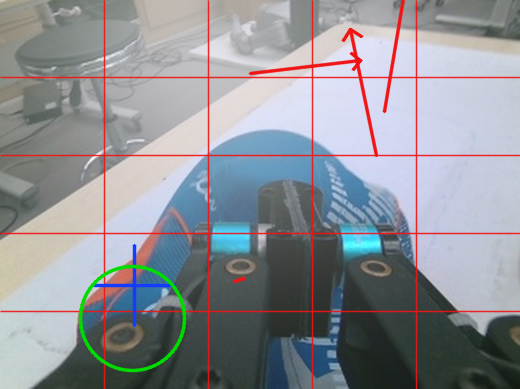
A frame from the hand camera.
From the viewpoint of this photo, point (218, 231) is 9 centimetres away.
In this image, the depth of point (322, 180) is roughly 13 centimetres.
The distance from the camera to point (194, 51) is 230 centimetres.
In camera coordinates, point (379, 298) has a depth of 6 centimetres.
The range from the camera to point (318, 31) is 130 centimetres.
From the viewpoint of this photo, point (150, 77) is 210 centimetres away.
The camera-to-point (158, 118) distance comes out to 169 centimetres.
